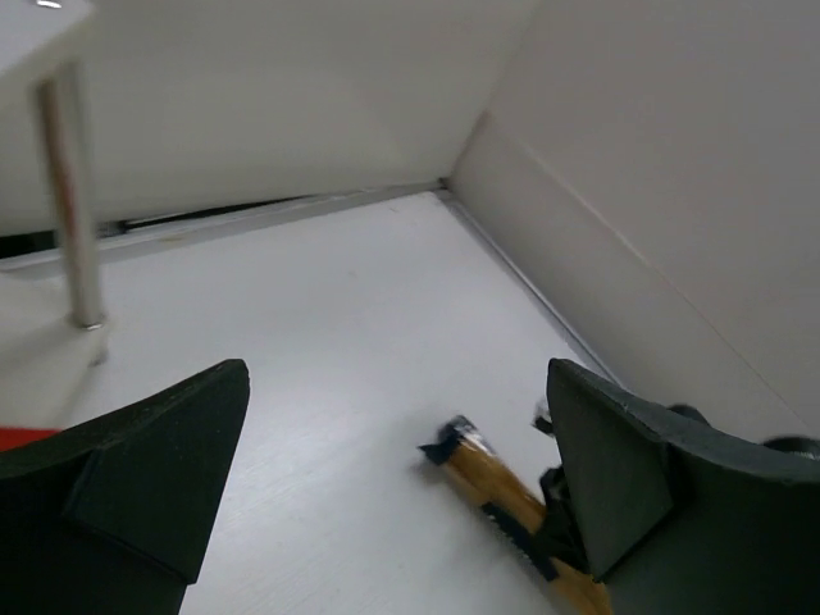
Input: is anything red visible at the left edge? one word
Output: yes
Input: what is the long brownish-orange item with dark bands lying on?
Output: the flat white surface
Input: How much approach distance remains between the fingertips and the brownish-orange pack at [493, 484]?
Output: About 120 millimeters.
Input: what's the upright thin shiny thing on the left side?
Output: a metal post
